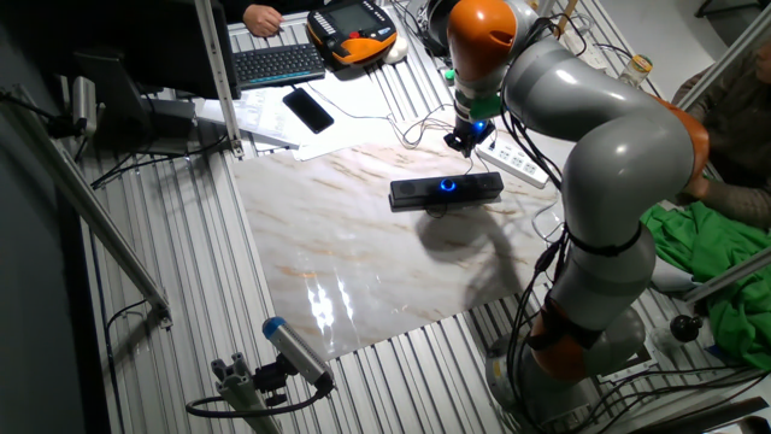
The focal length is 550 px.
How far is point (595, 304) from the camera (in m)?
0.890
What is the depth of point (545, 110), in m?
0.856
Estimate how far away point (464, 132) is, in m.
1.248
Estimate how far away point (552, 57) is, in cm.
86.4
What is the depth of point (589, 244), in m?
0.824
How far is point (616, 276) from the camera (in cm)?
84.7
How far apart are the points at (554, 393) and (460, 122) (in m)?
0.613
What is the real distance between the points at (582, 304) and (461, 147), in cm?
51.9
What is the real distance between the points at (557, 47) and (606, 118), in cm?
14.7
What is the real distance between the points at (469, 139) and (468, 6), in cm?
36.2
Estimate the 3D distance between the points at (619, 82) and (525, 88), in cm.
13.9
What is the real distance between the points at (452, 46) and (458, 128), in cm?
24.5
